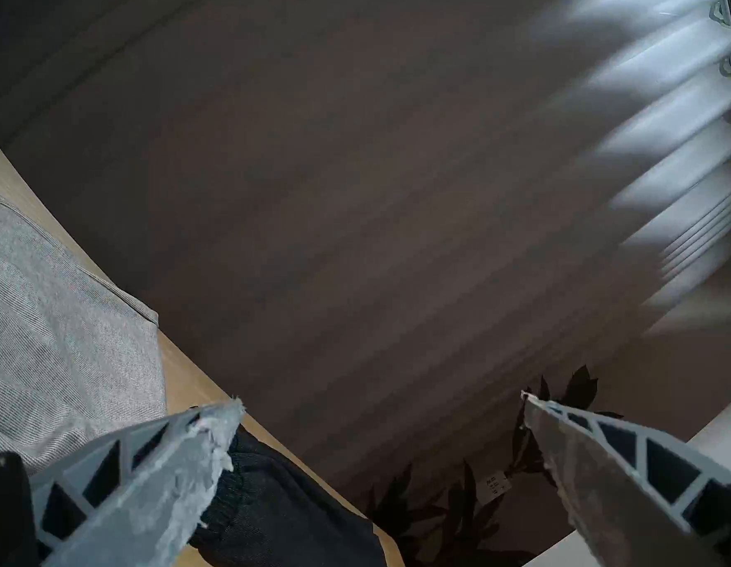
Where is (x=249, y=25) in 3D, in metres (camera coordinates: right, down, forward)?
(-0.254, -0.557, 0.834)

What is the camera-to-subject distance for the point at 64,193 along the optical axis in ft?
2.801

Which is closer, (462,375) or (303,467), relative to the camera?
(303,467)

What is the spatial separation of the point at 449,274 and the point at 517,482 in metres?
0.809

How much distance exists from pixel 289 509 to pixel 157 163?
0.788 m

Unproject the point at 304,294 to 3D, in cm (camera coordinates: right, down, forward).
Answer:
(-17.2, 2.9, 112.6)

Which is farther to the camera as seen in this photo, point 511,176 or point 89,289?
point 511,176

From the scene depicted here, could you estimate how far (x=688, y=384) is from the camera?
1.481 meters

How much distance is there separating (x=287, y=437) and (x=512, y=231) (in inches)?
39.09

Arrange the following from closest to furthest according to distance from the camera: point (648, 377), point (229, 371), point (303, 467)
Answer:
1. point (303, 467)
2. point (229, 371)
3. point (648, 377)

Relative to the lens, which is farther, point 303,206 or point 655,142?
point 655,142

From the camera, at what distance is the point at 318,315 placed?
1166 mm

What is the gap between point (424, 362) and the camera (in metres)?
1.351

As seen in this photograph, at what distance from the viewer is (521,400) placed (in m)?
1.604

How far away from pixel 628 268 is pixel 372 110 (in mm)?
1208

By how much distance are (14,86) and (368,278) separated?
0.957 metres

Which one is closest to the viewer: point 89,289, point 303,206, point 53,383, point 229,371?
point 53,383

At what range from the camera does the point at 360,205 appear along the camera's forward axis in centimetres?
107.7

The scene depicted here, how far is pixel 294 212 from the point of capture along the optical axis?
3.388 feet

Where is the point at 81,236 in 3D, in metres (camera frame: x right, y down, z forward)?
(-0.665, -0.112, 0.903)

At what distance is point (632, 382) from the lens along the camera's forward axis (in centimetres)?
160.7

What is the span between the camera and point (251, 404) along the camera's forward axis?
1220 mm

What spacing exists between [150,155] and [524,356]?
137.3 centimetres
